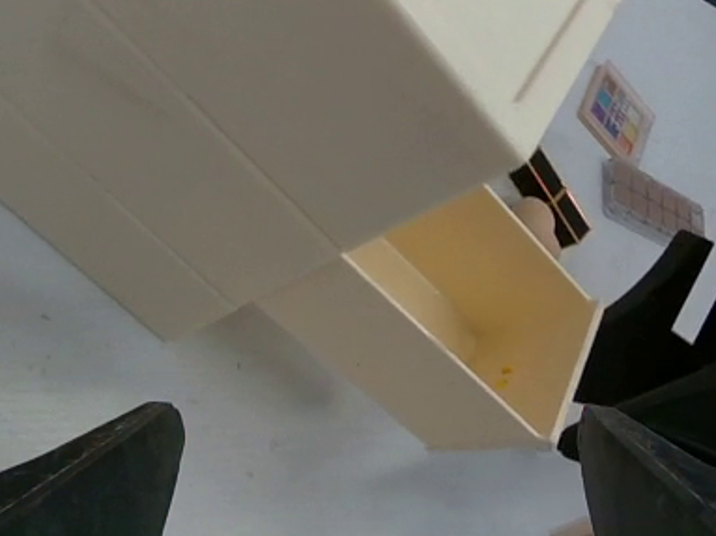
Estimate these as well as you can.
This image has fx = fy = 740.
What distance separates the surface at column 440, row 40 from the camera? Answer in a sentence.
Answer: The surface at column 440, row 40 is at a depth of 16.9 centimeters.
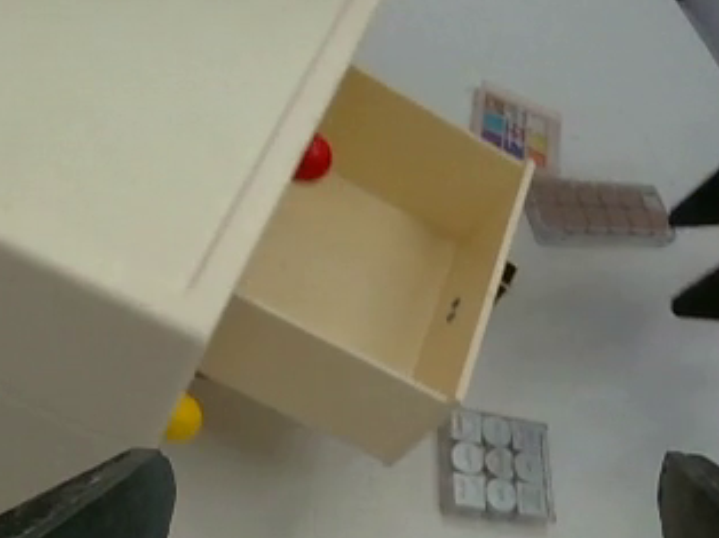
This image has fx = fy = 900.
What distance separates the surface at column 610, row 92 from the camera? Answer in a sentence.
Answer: The surface at column 610, row 92 is at a depth of 77.7 centimeters.
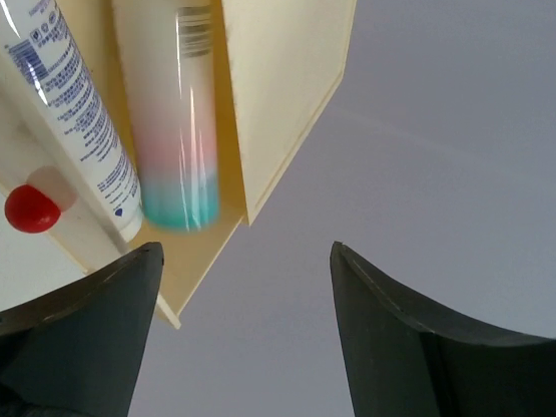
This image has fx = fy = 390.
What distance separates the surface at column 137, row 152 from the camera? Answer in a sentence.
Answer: The surface at column 137, row 152 is at a depth of 19.3 centimeters.
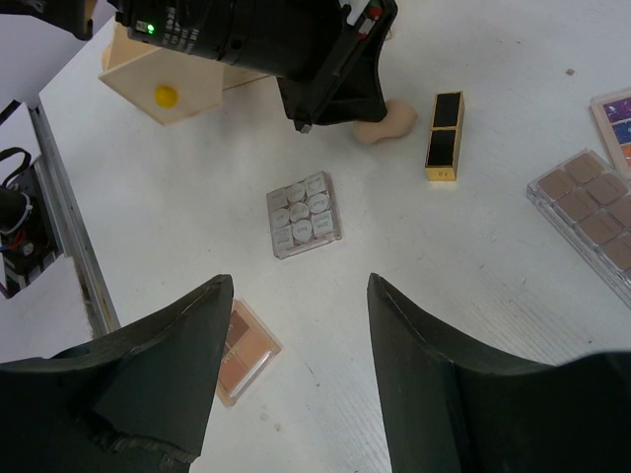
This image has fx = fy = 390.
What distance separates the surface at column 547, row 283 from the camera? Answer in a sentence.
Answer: The surface at column 547, row 283 is at a depth of 26.9 centimeters.
